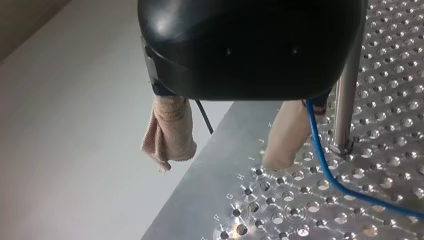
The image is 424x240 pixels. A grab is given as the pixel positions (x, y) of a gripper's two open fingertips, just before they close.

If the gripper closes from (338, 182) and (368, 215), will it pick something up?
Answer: No

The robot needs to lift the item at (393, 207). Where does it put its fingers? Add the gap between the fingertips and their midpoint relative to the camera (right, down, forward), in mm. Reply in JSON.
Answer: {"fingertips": [[302, 181], [371, 184]], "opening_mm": 43, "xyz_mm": [81, 36, 205]}

